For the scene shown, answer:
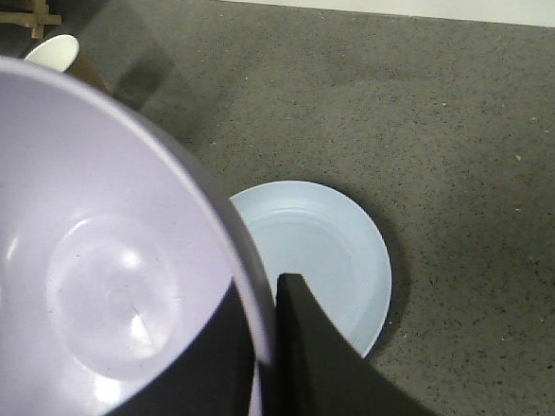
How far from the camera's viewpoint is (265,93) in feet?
2.078

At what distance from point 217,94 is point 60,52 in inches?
8.53

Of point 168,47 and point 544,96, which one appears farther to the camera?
point 168,47

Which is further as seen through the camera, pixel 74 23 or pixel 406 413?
pixel 74 23

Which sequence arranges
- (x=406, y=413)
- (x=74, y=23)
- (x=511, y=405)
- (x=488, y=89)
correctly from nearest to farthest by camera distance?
(x=406, y=413) → (x=511, y=405) → (x=488, y=89) → (x=74, y=23)

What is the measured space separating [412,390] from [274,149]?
30.9 cm

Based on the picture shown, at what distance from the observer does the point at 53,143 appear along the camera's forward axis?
0.455 ft

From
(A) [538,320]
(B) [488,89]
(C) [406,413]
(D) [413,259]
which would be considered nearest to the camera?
(C) [406,413]

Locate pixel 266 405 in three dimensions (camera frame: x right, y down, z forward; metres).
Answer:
(-0.002, 0.038, 0.092)

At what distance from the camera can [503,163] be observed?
1.563ft

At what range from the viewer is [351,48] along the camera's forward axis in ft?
2.064

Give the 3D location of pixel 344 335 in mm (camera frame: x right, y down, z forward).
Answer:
(60, 114, 423)

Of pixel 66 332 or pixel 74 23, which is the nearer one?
pixel 66 332

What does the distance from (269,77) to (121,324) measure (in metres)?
0.535

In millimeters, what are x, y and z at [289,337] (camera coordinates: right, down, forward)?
(2, 24, 88)

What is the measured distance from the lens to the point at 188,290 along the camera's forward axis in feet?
0.501

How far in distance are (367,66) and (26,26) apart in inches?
26.32

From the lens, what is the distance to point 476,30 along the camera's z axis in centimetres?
57.9

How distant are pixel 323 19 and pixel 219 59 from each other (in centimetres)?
16.5

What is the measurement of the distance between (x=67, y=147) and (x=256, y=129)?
473 mm

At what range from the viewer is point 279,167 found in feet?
1.830

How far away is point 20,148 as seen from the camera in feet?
0.459

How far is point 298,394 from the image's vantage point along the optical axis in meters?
0.070
